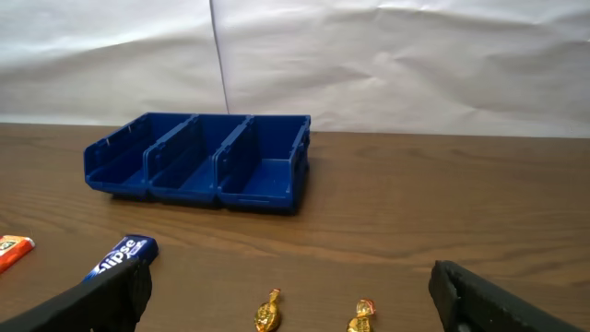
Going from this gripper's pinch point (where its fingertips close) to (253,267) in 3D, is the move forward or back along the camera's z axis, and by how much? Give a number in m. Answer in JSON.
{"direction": "forward", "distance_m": 0.222}

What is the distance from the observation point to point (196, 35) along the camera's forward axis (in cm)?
55.6

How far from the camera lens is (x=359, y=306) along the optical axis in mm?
270

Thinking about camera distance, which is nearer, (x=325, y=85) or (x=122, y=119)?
(x=325, y=85)

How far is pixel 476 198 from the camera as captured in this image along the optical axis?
1.319 feet

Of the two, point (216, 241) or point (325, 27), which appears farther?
point (325, 27)

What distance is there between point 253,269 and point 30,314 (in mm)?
272

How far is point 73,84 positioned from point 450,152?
0.798m

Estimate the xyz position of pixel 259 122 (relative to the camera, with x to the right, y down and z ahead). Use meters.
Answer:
(-0.054, -0.075, 0.484)

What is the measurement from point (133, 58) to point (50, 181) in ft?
0.914

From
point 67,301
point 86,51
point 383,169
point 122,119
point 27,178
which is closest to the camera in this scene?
point 67,301

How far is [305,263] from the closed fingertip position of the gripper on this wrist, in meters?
0.236

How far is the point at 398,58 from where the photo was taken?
51.1 cm

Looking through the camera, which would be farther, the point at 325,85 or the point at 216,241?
the point at 325,85

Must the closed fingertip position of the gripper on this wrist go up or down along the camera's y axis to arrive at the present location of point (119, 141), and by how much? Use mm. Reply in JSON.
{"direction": "up", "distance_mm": 72}

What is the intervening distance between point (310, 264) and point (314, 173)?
0.186 meters

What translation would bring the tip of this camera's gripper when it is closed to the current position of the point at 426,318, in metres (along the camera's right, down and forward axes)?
(0.116, 0.100, 0.162)

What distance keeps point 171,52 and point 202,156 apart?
23.1cm

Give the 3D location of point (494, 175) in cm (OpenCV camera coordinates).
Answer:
(30.0, 1.0, 44.7)

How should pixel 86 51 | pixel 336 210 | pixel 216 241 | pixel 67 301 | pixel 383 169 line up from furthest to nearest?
1. pixel 86 51
2. pixel 383 169
3. pixel 336 210
4. pixel 216 241
5. pixel 67 301

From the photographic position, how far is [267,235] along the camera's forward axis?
1.197 ft

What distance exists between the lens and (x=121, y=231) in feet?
1.268

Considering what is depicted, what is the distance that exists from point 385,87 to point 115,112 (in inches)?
23.28

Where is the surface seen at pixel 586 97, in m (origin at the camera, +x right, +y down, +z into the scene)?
(0.480, -0.117, 0.492)

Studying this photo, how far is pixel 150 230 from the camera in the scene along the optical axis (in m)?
0.385

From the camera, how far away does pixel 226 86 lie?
0.596 m

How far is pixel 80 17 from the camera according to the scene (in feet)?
1.941
